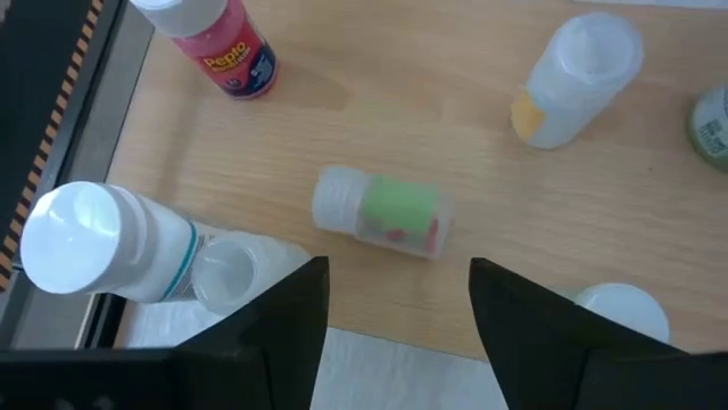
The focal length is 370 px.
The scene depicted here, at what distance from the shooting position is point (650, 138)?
0.19 meters

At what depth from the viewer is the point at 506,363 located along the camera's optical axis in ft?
0.27

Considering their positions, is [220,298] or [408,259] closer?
[220,298]

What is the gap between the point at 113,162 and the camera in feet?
0.77

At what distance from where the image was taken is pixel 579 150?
0.19m

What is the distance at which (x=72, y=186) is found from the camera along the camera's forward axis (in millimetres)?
127

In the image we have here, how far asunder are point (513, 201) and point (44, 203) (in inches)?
7.93

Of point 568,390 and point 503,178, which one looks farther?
point 503,178

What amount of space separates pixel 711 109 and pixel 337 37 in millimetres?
196

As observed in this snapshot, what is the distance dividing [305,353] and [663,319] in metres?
0.11

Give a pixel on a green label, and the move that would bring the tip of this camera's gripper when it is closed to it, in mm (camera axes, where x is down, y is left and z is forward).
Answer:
(385, 213), offset (-17, 2, 66)

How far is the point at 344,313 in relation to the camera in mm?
198

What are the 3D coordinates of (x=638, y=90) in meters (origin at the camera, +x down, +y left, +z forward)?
(-0.063, -0.145, 0.195)

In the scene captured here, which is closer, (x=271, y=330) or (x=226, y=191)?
(x=271, y=330)

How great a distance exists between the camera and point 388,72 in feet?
0.72

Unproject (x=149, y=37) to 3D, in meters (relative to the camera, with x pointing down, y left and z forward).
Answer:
(-0.115, 0.147, 0.245)

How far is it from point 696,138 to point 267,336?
0.718ft

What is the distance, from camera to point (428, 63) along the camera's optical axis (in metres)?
0.22

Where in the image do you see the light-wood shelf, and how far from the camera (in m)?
(456, 125), 0.207 m
